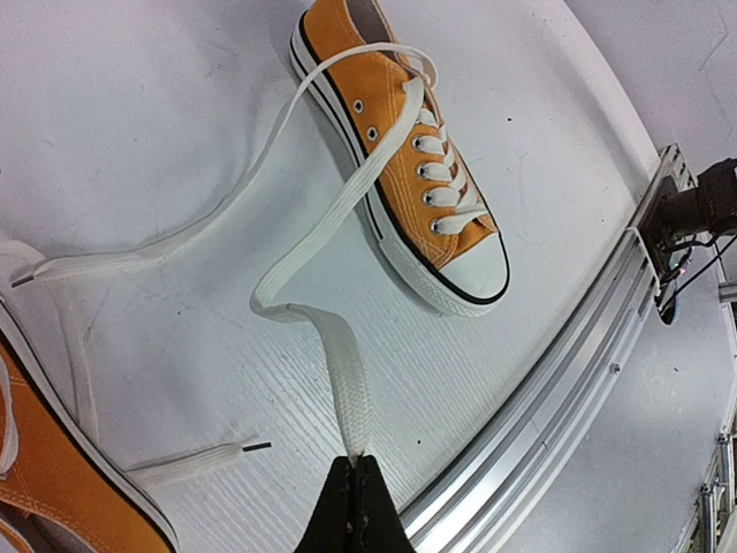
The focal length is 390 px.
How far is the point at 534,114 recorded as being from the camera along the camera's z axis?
36.7 centimetres

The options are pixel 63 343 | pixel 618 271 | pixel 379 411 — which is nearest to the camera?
pixel 63 343

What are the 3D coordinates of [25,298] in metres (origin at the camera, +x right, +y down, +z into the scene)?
(-0.187, 0.017, 0.165)

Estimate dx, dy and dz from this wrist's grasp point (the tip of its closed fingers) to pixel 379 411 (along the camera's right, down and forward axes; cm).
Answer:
(1.3, 3.9, 14.6)

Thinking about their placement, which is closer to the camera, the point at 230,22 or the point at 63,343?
the point at 63,343

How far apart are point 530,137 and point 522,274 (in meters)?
0.147

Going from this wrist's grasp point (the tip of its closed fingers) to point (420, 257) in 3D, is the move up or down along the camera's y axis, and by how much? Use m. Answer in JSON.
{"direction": "up", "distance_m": 0.059}

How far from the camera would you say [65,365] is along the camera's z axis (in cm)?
16.9

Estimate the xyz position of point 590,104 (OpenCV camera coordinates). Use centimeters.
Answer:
(31.1, -22.1, 43.2)

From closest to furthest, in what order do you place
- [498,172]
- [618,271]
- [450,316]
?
[450,316], [498,172], [618,271]

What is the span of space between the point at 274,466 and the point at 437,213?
178mm

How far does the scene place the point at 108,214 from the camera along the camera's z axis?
0.637ft

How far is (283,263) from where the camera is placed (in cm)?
22.9

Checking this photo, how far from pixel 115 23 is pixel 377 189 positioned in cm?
23.0

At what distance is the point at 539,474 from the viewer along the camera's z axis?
0.884 ft

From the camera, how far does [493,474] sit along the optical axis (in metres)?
0.253

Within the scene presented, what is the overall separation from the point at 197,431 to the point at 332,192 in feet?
0.555

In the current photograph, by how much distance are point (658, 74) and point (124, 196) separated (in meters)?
0.741

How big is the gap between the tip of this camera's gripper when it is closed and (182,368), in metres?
0.144

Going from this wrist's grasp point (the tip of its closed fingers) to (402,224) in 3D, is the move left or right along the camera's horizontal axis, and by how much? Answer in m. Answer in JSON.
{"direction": "right", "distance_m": 0.026}

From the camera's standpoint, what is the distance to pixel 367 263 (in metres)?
0.256

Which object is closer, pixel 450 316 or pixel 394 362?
pixel 394 362

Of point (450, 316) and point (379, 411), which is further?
point (450, 316)

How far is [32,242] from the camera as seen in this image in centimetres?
17.2

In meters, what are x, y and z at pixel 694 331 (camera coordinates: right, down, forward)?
(0.525, 0.097, 0.451)

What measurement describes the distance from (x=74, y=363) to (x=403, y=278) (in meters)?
0.207

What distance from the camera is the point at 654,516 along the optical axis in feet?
1.149
